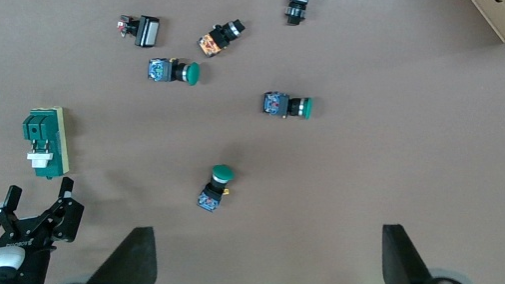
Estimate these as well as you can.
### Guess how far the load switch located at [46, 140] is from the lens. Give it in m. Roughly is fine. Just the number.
0.65

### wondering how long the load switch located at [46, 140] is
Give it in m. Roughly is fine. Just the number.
0.12

